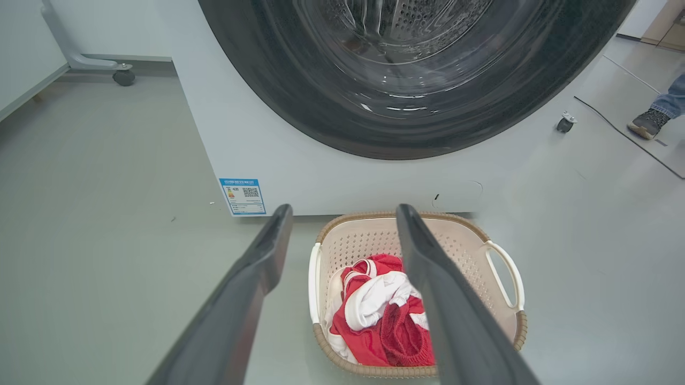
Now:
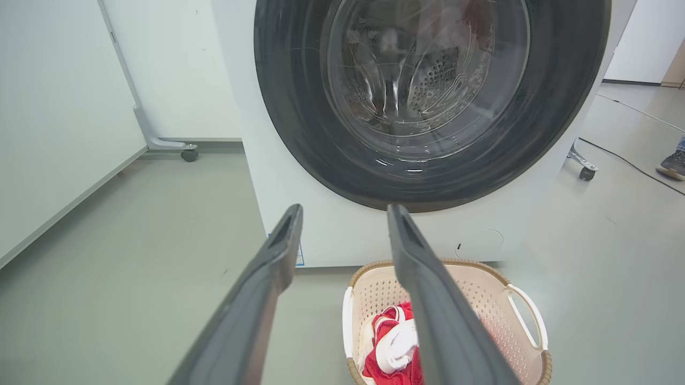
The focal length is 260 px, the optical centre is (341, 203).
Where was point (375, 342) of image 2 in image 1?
[345, 298]
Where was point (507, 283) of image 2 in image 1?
[487, 239]
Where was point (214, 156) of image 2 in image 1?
[154, 80]
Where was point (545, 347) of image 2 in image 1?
[521, 308]
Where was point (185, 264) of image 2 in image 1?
[124, 212]
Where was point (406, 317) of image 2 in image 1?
[379, 272]
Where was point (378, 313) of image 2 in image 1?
[347, 265]
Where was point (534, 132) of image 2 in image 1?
[545, 69]
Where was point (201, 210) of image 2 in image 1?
[141, 147]
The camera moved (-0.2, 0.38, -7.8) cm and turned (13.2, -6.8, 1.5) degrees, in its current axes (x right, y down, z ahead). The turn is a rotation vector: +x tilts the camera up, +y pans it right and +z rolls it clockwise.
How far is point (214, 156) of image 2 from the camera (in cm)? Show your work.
Same point in image 1: (154, 80)
Lens distortion: small
Corrected for the turn = (154, 80) rotated by (-13.2, 6.8, -1.5) degrees = (206, 157)
Disparity in x = 206 - 214 = -8 px, too small to triangulate
Depth ≈ 119.6 cm
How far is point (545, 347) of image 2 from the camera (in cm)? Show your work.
Same point in image 1: (521, 308)
Lens distortion: too large to triangulate
Depth ≈ 36.1 cm
